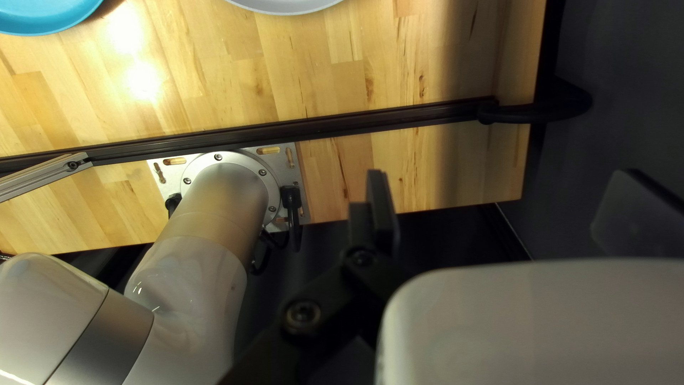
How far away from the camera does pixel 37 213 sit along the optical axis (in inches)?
20.39

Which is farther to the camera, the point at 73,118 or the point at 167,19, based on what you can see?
the point at 73,118

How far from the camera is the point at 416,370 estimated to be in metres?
0.062

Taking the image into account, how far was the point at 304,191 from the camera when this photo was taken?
498 millimetres

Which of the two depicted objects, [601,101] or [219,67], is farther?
[601,101]

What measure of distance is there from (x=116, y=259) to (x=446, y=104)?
0.533 meters

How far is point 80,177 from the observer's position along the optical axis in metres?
0.489

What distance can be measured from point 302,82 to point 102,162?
26.3 cm

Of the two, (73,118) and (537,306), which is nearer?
(537,306)

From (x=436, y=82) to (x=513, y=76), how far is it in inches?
3.33

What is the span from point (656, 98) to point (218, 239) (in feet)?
1.495

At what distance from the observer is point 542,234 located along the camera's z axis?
0.606m

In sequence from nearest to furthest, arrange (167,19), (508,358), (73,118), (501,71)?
(508,358), (167,19), (501,71), (73,118)

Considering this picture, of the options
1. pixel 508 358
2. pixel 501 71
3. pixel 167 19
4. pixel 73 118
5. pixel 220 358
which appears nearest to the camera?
pixel 508 358

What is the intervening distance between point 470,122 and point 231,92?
11.11 inches

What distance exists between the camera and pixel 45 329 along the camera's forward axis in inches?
8.29

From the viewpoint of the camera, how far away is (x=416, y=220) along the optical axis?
648 mm

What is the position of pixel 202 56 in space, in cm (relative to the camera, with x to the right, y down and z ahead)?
(-14.8, -14.5, 40.9)

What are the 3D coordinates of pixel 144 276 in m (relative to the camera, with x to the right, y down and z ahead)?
(-0.170, 0.075, 0.330)

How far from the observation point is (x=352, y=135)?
0.454m

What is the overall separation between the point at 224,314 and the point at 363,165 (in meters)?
0.253

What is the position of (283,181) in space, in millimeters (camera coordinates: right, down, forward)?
(-71, -12, 488)

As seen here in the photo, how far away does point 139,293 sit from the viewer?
26.4cm
